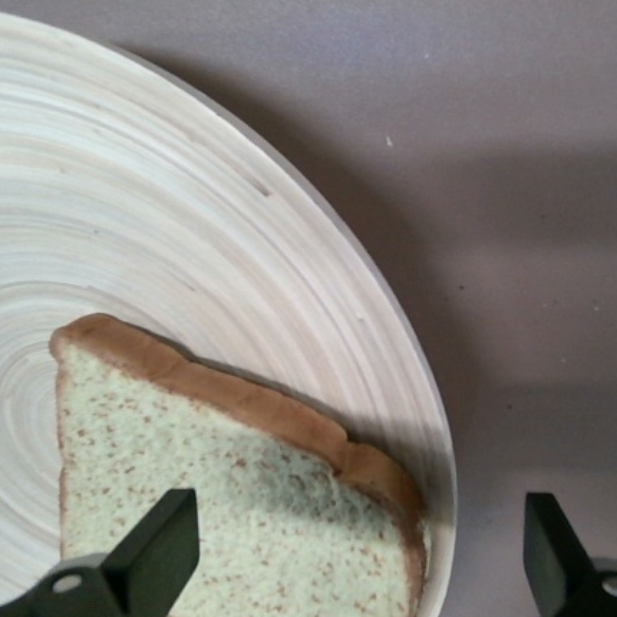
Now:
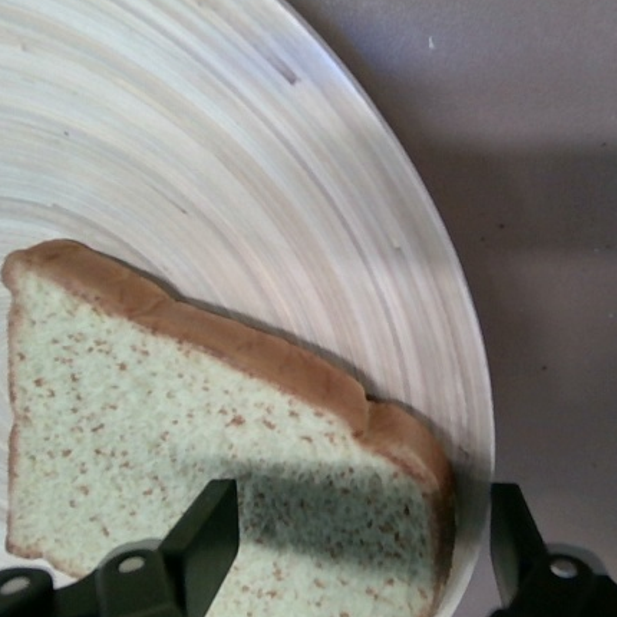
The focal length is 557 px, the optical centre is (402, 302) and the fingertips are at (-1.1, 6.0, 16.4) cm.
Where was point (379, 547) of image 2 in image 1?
[362, 566]
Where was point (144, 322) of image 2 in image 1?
[162, 383]
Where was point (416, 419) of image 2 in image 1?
[390, 457]
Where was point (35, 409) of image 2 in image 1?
[79, 455]
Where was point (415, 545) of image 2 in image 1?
[390, 565]
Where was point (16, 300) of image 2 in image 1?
[61, 367]
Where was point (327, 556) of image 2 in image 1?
[320, 575]
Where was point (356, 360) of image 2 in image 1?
[339, 407]
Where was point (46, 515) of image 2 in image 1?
[91, 543]
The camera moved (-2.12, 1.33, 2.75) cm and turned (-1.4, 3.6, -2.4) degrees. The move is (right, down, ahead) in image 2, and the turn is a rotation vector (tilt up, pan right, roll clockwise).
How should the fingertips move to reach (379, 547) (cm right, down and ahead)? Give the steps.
In image 1: (362, 566)
Lens distortion: small
Without the rotation = (362, 566) rotated by (1.4, -3.6, 2.4) degrees = (317, 549)
Parallax in x = 317 − 379 = -62 px
Pixels from centre = 317 − 402 = -85 px
Depth = (focal length × move right − pixels from centre × move ahead) / parallax = (557 × (-2.12) − (-85) × 2.75) / (-62) = (-1180.84 − (-233.75)) / (-62) = -947.09 / (-62) = 15.3 cm
Right of the camera = (x − centre x) × depth / focal length = (379 − 402) × 15.3 / 557 = -0.6 cm
Down from the camera = (y − centre y) × depth / focal length = (547 − 302) × 15.3 / 557 = 6.7 cm
From the fingertips = (right, down, depth) − fingertips = (-0.6, 6.7, 15.3) − (-1.1, 6.0, 16.4) = (0.5, 0.7, -1.1) cm
Between the fingers? yes
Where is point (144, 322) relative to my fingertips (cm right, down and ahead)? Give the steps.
In image 1: (162, 383)
Lens distortion: small
Without the rotation = (162, 383) rotated by (1.4, -3.6, 2.4) degrees = (117, 360)
Parallax in y = 360 − 322 = 38 px
Pixels from centre = 360 − 302 = 58 px
Depth = (focal length × move down − pixels from centre × move ahead) / parallax = (557 × 1.33 − 58 × 2.75) / 38 = (740.81 − 159.5) / 38 = 581.31 / 38 = 15.3 cm
Right of the camera = (x − centre x) × depth / focal length = (144 − 402) × 15.3 / 557 = -7.1 cm
Down from the camera = (y − centre y) × depth / focal length = (322 − 302) × 15.3 / 557 = 0.5 cm
From the fingertips = (right, down, depth) − fingertips = (-7.1, 0.5, 15.3) − (-1.1, 6.0, 16.4) = (-6.0, -5.5, -1.1) cm
Between the fingers? no
